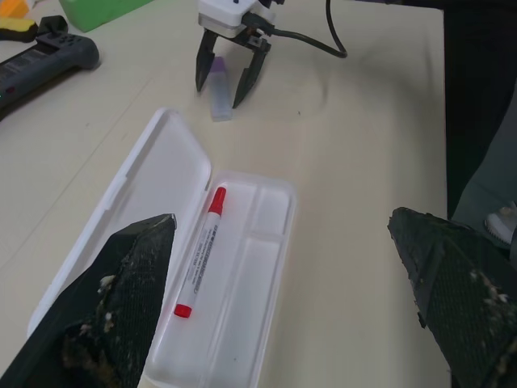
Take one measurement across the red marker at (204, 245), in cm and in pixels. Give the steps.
Physical size ~ 12.5 cm
Edges: (181, 316), (223, 188)
Apparent size = sqrt((223 - 181)**2 + (316 - 188)**2) = 135 px
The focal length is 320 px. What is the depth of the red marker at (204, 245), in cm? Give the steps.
Distance = focal length * physical size / apparent size = 320 * 12.5 / 135 = 29.6 cm
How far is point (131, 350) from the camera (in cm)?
6.8
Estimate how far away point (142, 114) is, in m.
0.396
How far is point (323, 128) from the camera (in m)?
0.370
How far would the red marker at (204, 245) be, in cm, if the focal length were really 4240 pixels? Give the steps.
Distance = focal length * physical size / apparent size = 4240 * 12.5 / 135 = 392.6 cm
